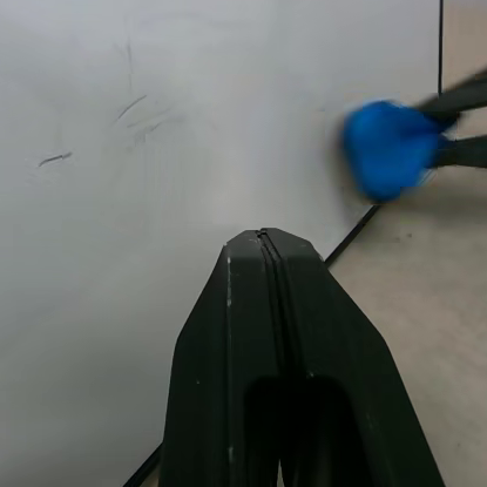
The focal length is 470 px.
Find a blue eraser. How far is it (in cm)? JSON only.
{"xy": [391, 141], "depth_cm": 17.6}
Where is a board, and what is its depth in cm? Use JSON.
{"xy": [75, 105], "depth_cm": 9.6}
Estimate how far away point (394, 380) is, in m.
0.062
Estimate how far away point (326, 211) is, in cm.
18.9
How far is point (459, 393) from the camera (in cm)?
14.7
